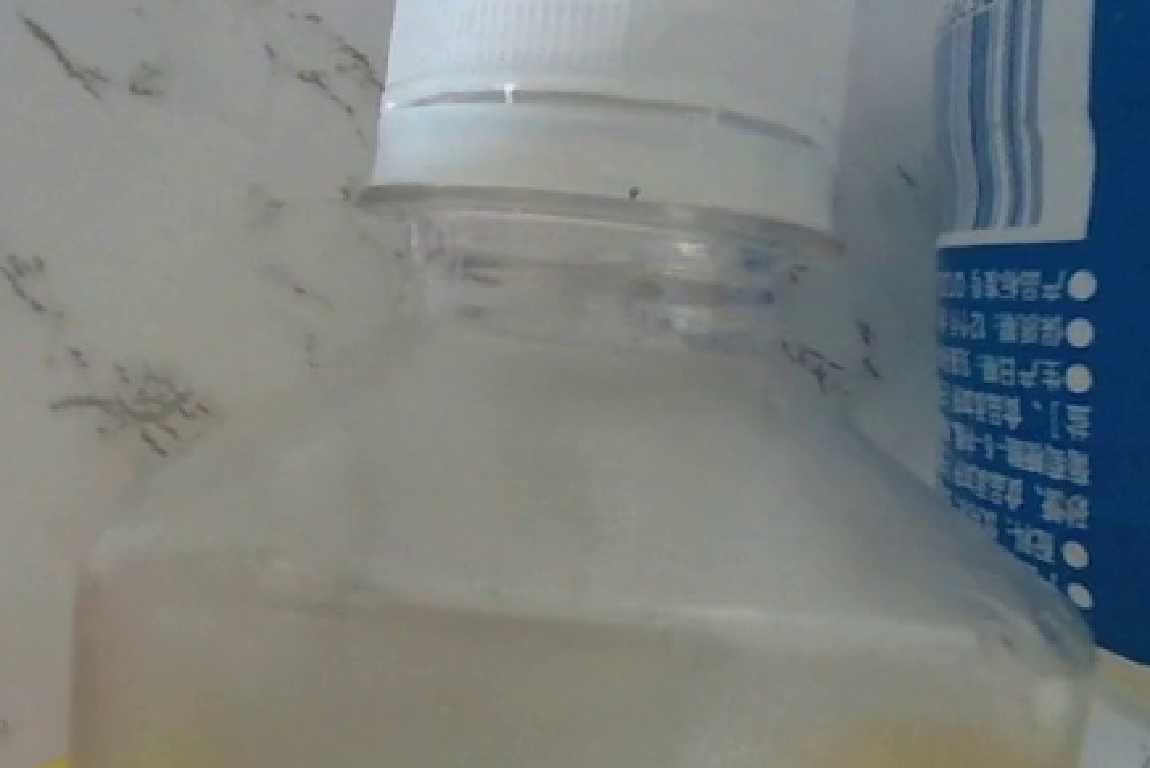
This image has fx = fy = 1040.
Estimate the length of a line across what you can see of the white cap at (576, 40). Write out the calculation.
Actual span ≈ 3.2 cm
Opposite edges: (393, 23), (847, 67)
Apparent span = √((847 − 393)² + (67 − 23)²) = 456 px
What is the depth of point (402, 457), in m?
0.06
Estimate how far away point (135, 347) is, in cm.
9.9
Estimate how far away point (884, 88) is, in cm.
9.9
